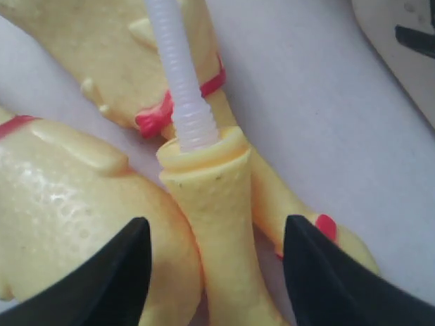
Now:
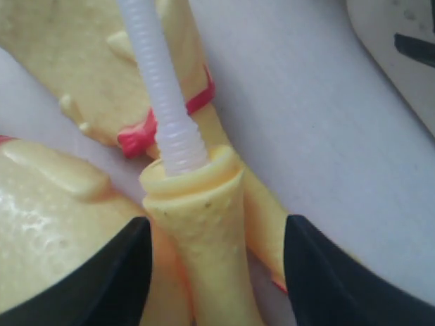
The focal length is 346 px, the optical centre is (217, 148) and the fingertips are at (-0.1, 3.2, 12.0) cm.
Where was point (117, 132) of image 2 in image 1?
[135, 114]
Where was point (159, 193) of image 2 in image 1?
[175, 167]
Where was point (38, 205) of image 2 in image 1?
[64, 178]
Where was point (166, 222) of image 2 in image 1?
[181, 193]
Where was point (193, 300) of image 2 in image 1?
[204, 267]
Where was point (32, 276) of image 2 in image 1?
[60, 240]
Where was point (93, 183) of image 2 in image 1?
[114, 160]
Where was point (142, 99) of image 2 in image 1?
[160, 83]
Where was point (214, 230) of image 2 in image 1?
[223, 201]
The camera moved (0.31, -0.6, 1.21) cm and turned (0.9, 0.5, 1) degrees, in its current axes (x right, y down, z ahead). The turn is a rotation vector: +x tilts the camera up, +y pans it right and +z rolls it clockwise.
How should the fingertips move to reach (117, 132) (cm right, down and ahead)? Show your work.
In image 1: (135, 114)
Lens distortion: small
Without the rotation = (135, 114) rotated by (-0.9, -0.5, -1) degrees = (131, 121)
Parallax in x = 131 - 117 = 14 px
Pixels from centre = 131 - 217 = -86 px
Depth = (focal length * move right - pixels from centre * move ahead) / parallax = (346 * 0.31 - (-86) * 1.21) / 14 = (107.26 - (-104.06)) / 14 = 211.32 / 14 = 15.1 cm
Right of the camera = (x - centre x) * depth / focal length = (117 - 217) * 15.1 / 346 = -4.4 cm
Down from the camera = (y - centre y) * depth / focal length = (132 - 148) * 15.1 / 346 = -0.7 cm
From the fingertips = (right, down, depth) - fingertips = (-4.4, -0.7, 15.1) - (-0.1, 3.2, 12.0) = (-4.3, -3.9, 3.1) cm
Between the fingers? no
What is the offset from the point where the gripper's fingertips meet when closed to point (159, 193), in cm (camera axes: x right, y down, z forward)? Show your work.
In image 1: (175, 167)
Lens distortion: small
Without the rotation = (175, 167) rotated by (-0.9, -0.5, -1) degrees = (172, 173)
Parallax in y = 173 - 193 = -20 px
Pixels from centre = 173 - 148 = 25 px
Depth = (focal length * move down - pixels from centre * move ahead) / parallax = (346 * (-0.6) - 25 * 1.21) / (-20) = (-207.6 - 30.25) / (-20) = -237.85 / (-20) = 11.9 cm
Right of the camera = (x - centre x) * depth / focal length = (159 - 217) * 11.9 / 346 = -2.0 cm
Down from the camera = (y - centre y) * depth / focal length = (193 - 148) * 11.9 / 346 = 1.5 cm
From the fingertips = (right, down, depth) - fingertips = (-2.0, 1.5, 11.9) - (-0.1, 3.2, 12.0) = (-1.9, -1.7, -0.1) cm
Between the fingers? maybe
